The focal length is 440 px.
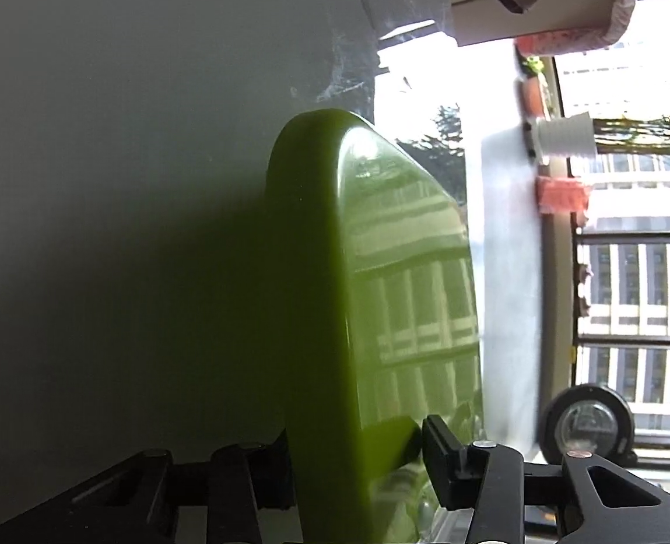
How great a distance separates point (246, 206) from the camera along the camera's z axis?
0.520 feet

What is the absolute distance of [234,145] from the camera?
15.4cm

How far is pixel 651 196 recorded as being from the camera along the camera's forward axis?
211.1 centimetres

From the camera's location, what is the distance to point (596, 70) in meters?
2.241

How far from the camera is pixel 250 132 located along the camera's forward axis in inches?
6.31

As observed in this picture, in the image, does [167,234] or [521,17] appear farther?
[521,17]

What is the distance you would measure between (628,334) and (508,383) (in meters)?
1.095

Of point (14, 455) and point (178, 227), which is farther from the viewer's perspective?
point (178, 227)

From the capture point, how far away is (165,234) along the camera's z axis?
131 millimetres

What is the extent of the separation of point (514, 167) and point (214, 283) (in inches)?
86.51

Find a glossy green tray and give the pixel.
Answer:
(364, 309)

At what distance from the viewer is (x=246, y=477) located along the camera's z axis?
0.086m

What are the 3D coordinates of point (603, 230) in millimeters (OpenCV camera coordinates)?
(1658, -307, 2366)

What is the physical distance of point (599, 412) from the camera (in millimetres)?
1677

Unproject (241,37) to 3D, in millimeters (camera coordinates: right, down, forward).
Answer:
(-39, -95, 157)

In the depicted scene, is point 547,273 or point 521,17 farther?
point 547,273

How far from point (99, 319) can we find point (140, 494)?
0.056m

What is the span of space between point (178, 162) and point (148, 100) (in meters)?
0.024

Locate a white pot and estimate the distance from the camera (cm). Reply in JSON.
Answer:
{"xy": [568, 136], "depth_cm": 219.0}
